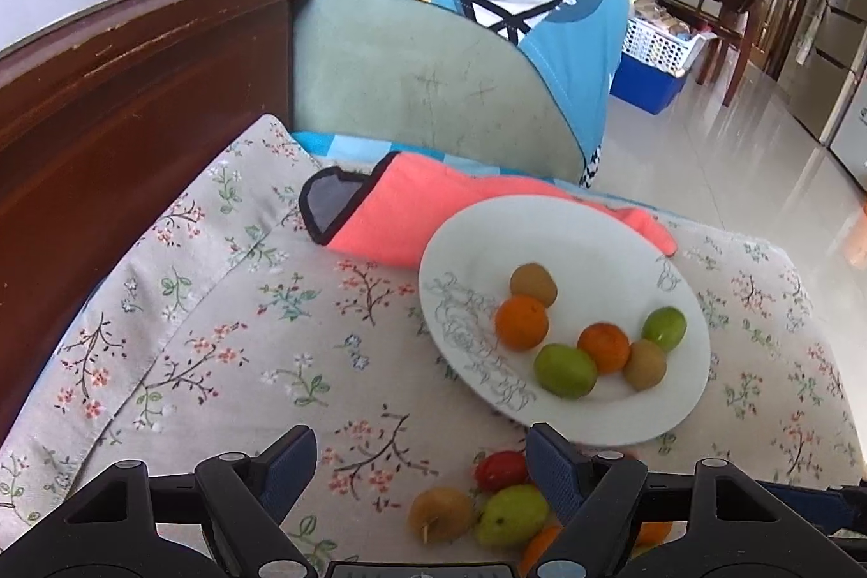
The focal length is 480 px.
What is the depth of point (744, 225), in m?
1.113
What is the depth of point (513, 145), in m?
0.442
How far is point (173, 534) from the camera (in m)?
0.187
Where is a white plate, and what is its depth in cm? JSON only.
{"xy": [608, 274], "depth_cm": 33.0}
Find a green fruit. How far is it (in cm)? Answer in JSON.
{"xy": [517, 513], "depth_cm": 19.5}
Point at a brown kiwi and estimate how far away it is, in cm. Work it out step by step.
Pixel: (442, 515)
Opposite edges: (408, 517), (474, 511)
Size in the image = √((474 - 408)² + (517 - 511)²) = 66 px
Real size ≈ 2.9 cm
Distance = focal length × real size / size in the image = 480 × 2.9 / 66 = 21.1 cm
